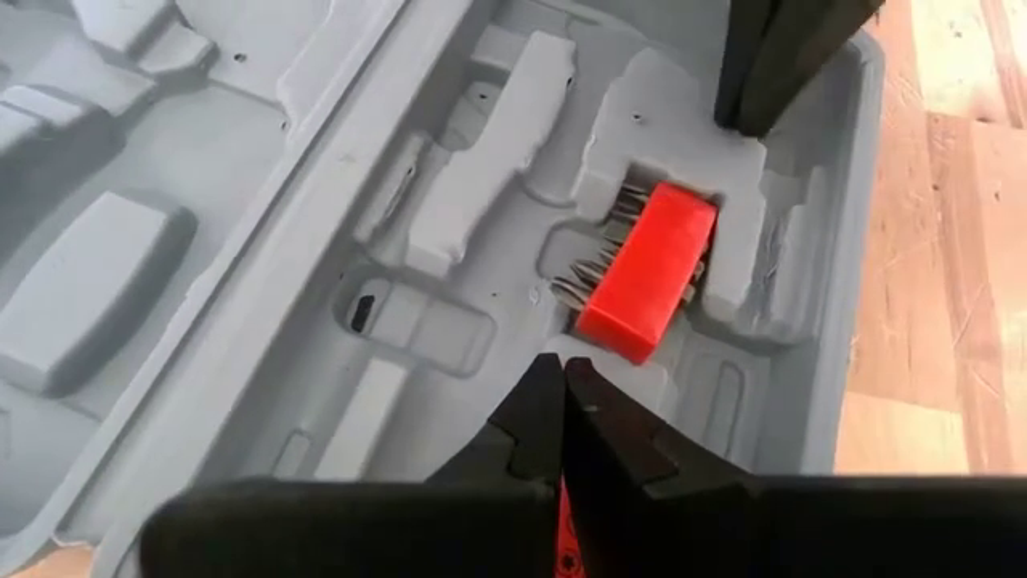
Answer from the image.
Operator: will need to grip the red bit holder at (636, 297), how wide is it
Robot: 17 mm.
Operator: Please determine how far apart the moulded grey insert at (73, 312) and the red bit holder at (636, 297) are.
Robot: 130 mm.
